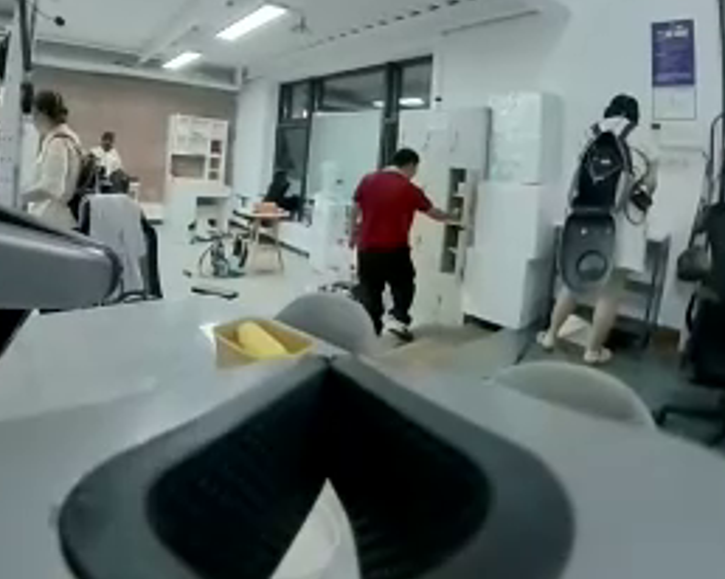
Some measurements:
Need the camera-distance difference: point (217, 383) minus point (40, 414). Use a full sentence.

From the camera, point (217, 383) is more distant than point (40, 414) by 16.2 centimetres.

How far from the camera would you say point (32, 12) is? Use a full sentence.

Point (32, 12) lies at roughly 83.7 centimetres from the camera.

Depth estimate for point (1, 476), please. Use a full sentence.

In this image, the depth of point (1, 476) is roughly 36.7 centimetres.

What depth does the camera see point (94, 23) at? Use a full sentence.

The camera sees point (94, 23) at a depth of 351.8 centimetres.

